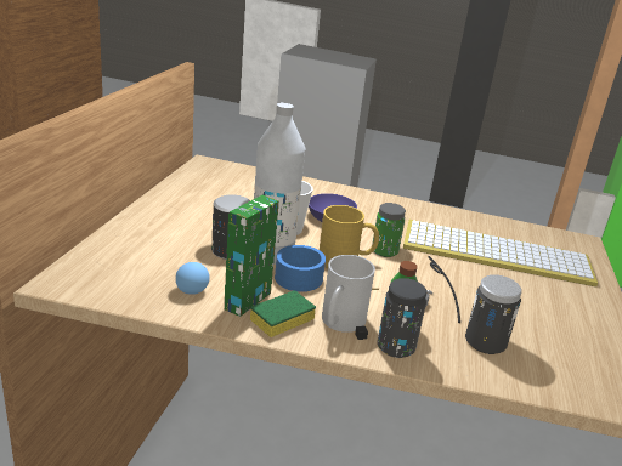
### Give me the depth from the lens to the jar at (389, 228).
1.3 metres.

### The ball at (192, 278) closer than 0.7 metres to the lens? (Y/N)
N.

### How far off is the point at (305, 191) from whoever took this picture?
1.3 metres.

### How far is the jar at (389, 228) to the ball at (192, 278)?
0.4 metres.

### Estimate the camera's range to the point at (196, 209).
1.4 metres.

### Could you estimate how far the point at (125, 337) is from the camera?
1.6 metres.

